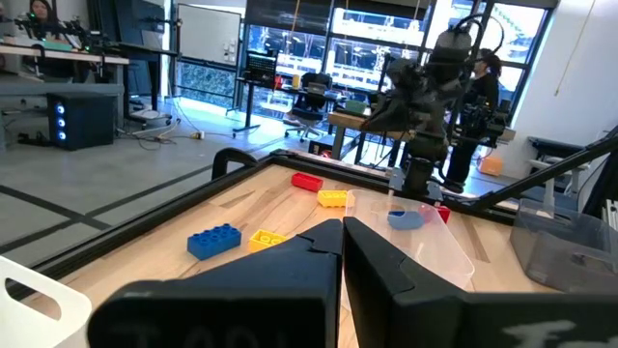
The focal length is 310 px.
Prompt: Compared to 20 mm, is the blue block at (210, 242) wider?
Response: yes

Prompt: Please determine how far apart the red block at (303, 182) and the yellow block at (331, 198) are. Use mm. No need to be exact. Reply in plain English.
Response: Going straight from the red block at (303, 182) to the yellow block at (331, 198) covers 96 mm.

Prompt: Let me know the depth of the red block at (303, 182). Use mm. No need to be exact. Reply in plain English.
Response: The camera depth at the red block at (303, 182) is 698 mm.

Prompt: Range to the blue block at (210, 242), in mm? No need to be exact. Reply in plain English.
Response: The blue block at (210, 242) has a depth from the camera of 406 mm.

